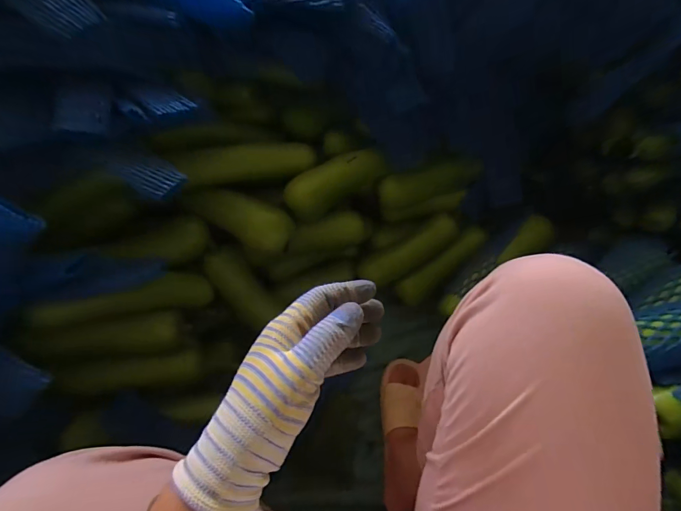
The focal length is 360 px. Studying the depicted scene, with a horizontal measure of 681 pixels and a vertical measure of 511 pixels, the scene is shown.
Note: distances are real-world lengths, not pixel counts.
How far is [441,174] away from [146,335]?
51.4 centimetres

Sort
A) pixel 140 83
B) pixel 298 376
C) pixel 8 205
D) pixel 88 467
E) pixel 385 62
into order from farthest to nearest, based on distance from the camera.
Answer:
pixel 385 62, pixel 140 83, pixel 8 205, pixel 88 467, pixel 298 376

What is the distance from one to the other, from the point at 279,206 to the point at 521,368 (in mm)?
381

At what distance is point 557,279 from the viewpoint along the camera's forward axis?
31.4 cm

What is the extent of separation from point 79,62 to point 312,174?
297 mm

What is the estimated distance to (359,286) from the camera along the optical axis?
27.7cm

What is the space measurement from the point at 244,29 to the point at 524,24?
1.306 feet

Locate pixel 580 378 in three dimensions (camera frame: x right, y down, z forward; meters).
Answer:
(0.189, 0.097, 0.286)

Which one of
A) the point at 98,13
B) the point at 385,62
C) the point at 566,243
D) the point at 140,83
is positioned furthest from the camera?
the point at 566,243

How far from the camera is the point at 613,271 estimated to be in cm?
56.5

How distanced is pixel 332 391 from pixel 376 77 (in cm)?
50.0

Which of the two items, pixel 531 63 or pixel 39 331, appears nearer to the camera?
pixel 39 331

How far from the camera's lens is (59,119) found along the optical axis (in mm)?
396

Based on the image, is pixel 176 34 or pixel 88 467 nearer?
pixel 88 467

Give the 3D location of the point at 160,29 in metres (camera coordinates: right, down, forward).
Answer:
(-0.215, -0.271, 0.436)

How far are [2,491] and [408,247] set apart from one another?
581 millimetres

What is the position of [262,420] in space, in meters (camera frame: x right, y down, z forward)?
(-0.044, 0.093, 0.205)

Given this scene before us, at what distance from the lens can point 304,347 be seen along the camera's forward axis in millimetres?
224

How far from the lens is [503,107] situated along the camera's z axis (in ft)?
1.931

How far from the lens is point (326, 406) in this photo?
612 millimetres

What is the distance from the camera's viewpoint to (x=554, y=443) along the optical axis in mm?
283

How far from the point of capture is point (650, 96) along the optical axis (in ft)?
1.788
